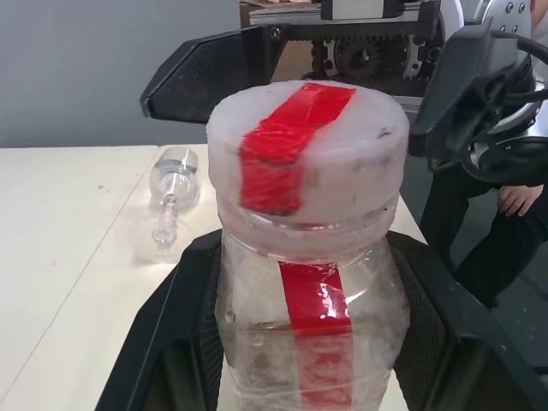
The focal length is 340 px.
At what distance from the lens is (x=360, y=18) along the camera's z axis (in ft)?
0.410

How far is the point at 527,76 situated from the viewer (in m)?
0.200

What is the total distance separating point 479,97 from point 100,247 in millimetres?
416

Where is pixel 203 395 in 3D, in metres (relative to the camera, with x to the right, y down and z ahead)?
(-0.014, 0.037, 0.066)

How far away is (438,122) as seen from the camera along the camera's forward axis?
0.227ft

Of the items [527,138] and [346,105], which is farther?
[527,138]

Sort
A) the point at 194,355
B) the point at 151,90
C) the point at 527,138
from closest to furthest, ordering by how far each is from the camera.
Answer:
the point at 194,355, the point at 151,90, the point at 527,138

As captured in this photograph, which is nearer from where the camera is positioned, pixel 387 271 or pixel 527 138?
pixel 387 271

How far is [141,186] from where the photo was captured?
19.59 inches

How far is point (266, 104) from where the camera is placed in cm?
7.0

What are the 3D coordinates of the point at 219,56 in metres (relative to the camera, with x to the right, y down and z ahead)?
(-0.019, -0.052, 0.117)

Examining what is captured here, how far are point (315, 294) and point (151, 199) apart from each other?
0.443 m

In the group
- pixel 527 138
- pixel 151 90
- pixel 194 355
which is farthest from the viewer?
pixel 527 138

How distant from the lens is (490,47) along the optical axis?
86mm

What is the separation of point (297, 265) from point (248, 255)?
0.034 ft

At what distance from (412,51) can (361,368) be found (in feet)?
0.363

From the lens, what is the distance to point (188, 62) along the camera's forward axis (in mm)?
101

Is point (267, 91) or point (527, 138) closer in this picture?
point (267, 91)

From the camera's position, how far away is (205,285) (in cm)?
6.9

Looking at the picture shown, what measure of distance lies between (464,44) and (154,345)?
0.331 ft

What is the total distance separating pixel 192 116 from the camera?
0.104 meters

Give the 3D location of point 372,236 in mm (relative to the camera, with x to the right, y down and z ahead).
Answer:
(20, 6, 68)
